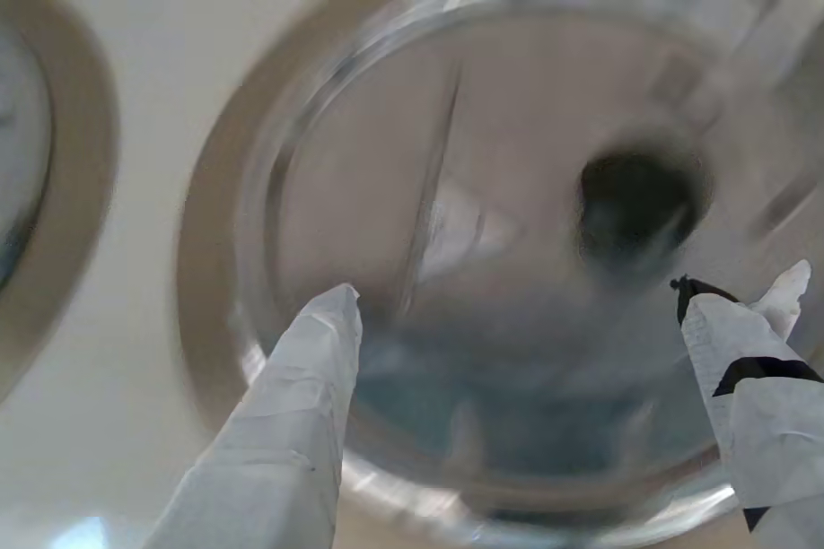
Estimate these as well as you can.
is the knob over 2.6 cm wide
Yes.
Kindly provide the distance between the knob and the lid. (in centimetres) Use a full sentence.
distance from the knob to the lid is roughly 4.4 cm
What depth would a depth sensor at the camera report for the lid, in centimetres? Use a full sentence.
The camera sees the lid at a depth of 22.9 cm.
